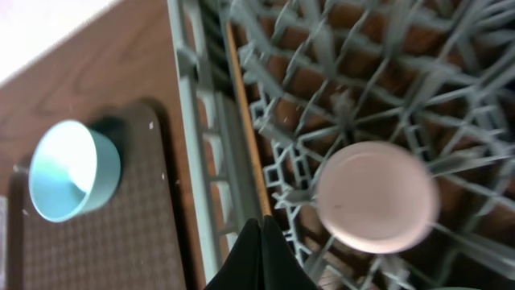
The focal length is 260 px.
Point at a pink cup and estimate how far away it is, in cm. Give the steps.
Location: (378, 201)
Endpoints: (377, 142), (377, 253)
Span in the image = 253 - 142 = 111 px
Real span ≈ 5.6 cm
Distance from the camera = focal length * real span / span in the image = 260 * 5.6 / 111 = 13.1 cm
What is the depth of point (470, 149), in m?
0.201
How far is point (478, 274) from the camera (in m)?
0.192
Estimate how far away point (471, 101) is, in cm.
20.4
